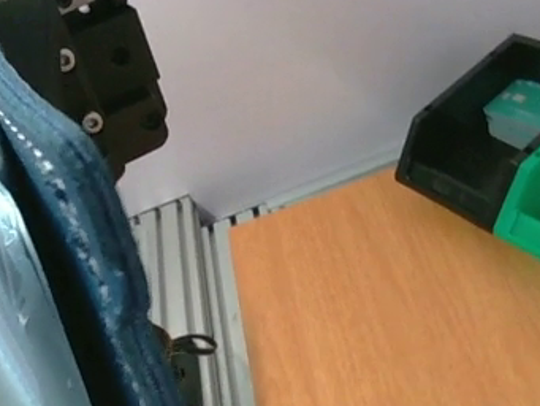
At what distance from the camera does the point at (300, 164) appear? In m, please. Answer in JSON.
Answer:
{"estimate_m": 0.771}
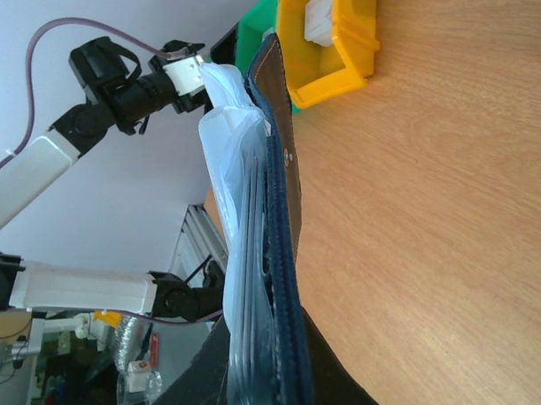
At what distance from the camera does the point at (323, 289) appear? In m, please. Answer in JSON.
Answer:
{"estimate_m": 0.457}
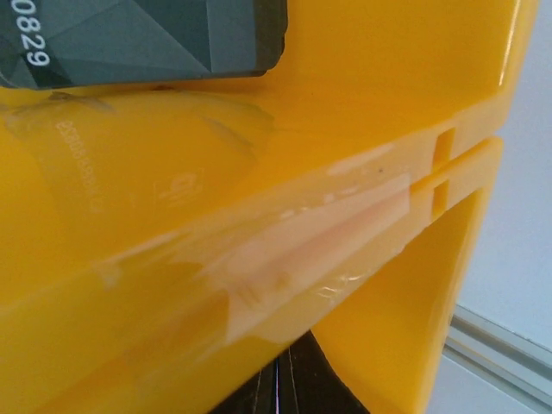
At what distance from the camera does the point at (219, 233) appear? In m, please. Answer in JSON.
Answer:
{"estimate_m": 0.037}
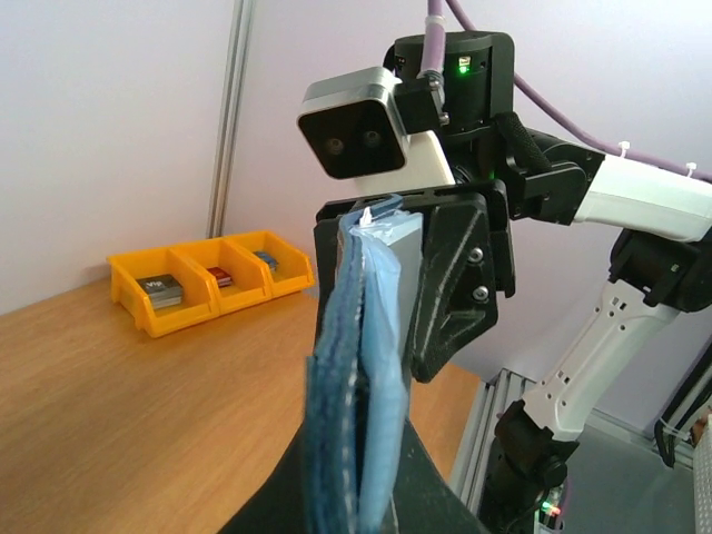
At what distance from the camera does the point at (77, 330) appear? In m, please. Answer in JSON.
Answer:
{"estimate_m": 0.675}
